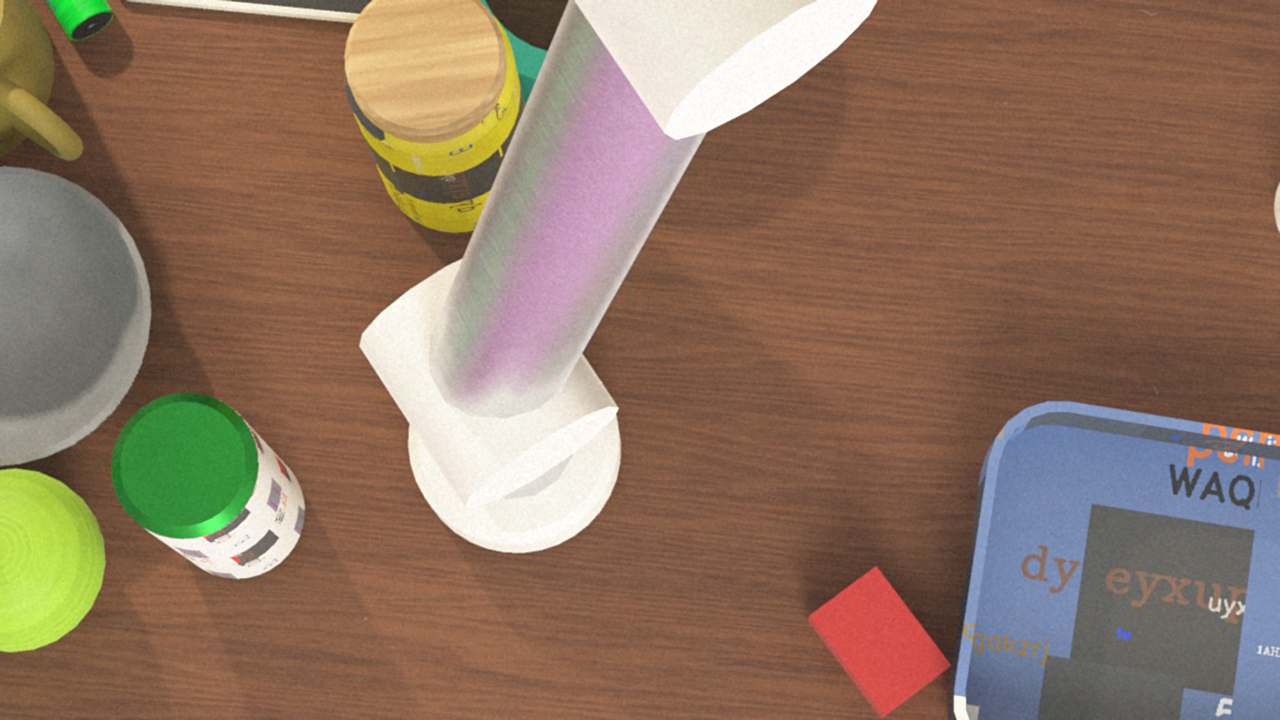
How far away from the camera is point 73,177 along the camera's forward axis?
1228 millimetres

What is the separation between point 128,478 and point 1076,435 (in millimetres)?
379

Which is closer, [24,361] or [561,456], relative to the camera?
[561,456]

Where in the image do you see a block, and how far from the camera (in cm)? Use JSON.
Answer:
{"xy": [878, 642], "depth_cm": 116.5}

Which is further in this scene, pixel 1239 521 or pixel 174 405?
pixel 1239 521

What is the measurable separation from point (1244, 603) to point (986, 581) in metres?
0.102

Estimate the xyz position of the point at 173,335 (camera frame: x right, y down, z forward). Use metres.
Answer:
(-0.189, -0.010, 1.215)

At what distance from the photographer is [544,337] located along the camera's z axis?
0.926 meters

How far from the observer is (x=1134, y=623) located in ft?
3.878

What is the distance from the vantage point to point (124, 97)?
123.3 centimetres

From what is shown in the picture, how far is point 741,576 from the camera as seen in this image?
1.192 meters

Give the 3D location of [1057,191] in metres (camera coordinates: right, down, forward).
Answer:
(0.170, -0.068, 1.218)

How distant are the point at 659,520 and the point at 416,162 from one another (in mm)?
188

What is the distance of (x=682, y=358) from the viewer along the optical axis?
1208 mm

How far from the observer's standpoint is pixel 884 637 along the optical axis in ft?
3.824

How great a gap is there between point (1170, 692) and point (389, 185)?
0.366 metres

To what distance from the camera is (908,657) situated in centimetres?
116.4
